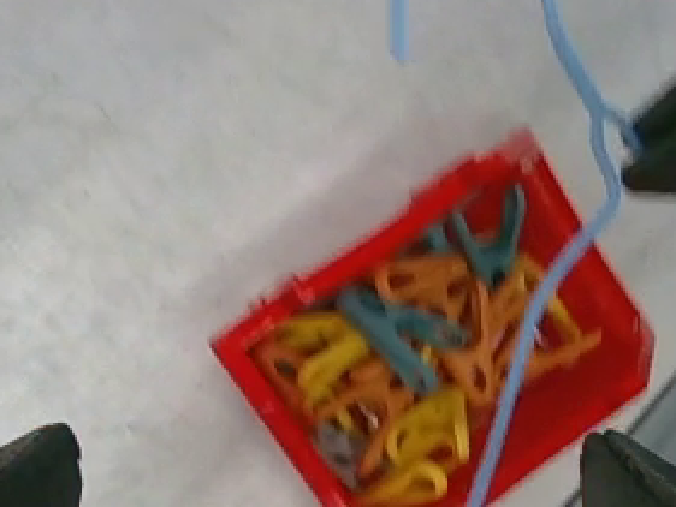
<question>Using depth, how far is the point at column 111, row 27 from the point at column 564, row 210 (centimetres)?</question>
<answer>22.0 centimetres.</answer>
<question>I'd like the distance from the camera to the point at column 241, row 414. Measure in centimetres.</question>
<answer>43.4 centimetres.</answer>
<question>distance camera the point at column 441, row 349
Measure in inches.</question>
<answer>16.4 inches.</answer>
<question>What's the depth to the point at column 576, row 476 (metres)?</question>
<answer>0.463 metres.</answer>
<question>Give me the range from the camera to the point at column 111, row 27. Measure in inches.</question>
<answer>17.3 inches.</answer>
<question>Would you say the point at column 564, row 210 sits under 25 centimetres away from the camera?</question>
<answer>No.</answer>
